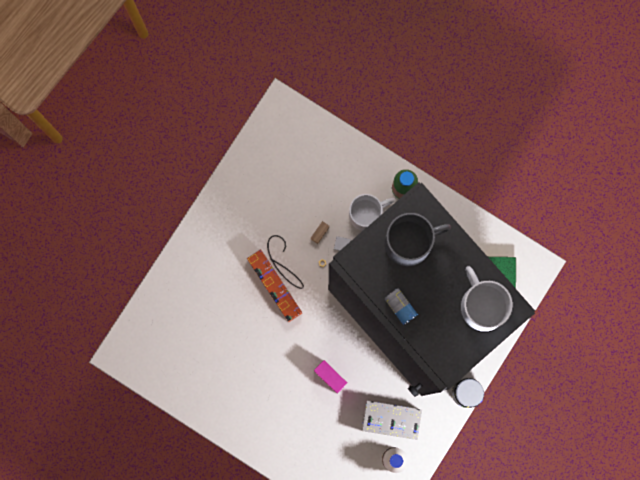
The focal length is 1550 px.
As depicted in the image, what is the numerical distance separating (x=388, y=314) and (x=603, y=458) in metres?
1.53

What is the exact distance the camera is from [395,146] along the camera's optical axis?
4.31m

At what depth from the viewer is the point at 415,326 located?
290.1 cm

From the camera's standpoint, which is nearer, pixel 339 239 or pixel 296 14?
pixel 339 239

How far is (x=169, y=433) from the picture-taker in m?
4.23

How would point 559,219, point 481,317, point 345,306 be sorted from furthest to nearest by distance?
point 559,219
point 345,306
point 481,317

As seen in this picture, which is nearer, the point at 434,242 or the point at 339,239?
the point at 434,242

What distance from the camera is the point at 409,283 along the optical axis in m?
2.91

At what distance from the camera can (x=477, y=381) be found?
3405 millimetres

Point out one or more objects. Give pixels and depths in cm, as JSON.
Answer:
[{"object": "battery", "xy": [400, 306], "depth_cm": 287.2}, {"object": "mug", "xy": [366, 210], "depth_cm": 354.3}]

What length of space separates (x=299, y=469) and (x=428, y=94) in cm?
130.0

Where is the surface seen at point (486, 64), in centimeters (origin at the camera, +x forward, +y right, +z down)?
(433.9, 46.5, -49.1)

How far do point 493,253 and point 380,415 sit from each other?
17.99 inches

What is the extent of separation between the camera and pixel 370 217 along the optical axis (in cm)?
354.1

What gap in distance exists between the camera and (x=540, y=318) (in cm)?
425.9

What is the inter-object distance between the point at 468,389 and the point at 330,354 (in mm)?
328

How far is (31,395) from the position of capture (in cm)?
424.0

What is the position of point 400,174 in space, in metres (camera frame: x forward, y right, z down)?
(3.434, 0.178, -0.145)
